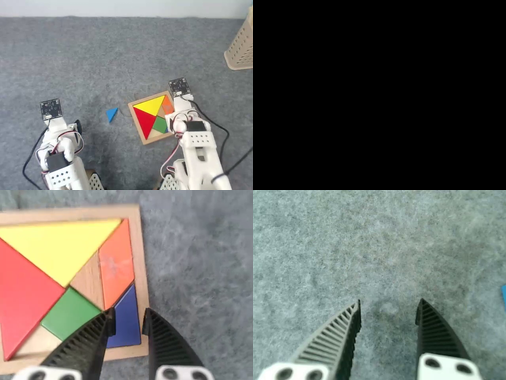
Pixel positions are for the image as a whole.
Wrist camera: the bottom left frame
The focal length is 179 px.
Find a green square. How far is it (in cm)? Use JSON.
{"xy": [69, 314], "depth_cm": 14.2}
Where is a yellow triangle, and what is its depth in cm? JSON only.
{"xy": [59, 243], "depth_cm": 14.3}
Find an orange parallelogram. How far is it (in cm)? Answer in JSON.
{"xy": [117, 267], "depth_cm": 14.7}
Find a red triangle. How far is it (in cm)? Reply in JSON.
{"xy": [22, 295], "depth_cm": 13.9}
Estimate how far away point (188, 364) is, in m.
0.079
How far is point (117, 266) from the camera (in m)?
0.147
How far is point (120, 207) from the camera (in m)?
0.151
